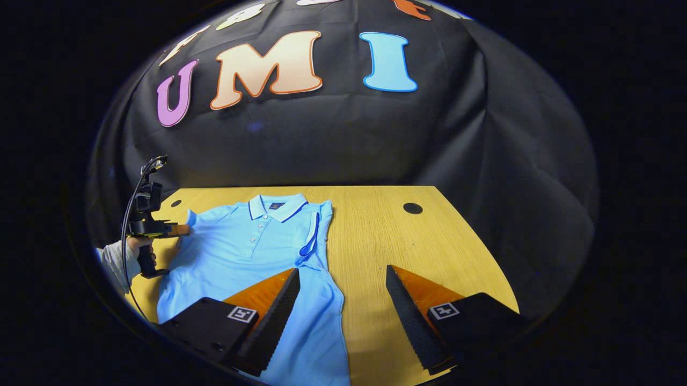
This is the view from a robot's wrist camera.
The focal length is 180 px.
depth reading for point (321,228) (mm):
357
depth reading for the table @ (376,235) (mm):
345
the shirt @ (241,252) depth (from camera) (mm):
284
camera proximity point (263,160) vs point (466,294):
point (466,294)
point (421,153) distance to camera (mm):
530
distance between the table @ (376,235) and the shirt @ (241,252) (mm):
282
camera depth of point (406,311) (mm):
81
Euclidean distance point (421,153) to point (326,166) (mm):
328
